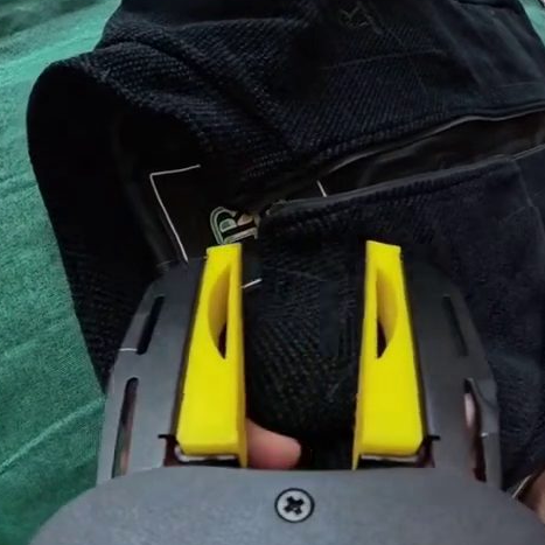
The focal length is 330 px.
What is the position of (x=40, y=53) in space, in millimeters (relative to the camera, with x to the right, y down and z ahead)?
(-224, -197, 222)

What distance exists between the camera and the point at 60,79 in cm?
15.8

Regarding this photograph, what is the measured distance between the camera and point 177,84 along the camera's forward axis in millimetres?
193

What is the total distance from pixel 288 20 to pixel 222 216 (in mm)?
177

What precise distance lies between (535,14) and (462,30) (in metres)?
0.75

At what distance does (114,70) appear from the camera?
0.17 m

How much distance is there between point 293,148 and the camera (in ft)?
0.76

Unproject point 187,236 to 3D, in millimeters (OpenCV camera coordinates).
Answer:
(-55, -23, 208)

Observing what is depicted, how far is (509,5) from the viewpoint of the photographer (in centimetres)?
45.2

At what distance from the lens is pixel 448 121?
0.30 m

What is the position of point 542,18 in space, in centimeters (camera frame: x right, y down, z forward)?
(86.6, -82.9, 62.7)

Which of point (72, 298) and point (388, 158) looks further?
point (388, 158)

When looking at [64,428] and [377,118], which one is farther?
[377,118]

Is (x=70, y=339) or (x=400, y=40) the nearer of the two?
(x=70, y=339)

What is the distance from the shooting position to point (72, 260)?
0.630 feet

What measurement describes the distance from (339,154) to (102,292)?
0.20 meters

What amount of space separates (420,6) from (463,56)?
0.09 metres

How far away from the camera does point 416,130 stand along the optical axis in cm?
27.7

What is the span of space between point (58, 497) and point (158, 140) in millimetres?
251

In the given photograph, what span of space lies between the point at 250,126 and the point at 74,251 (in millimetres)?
147

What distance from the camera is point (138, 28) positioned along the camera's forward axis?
19.3 cm
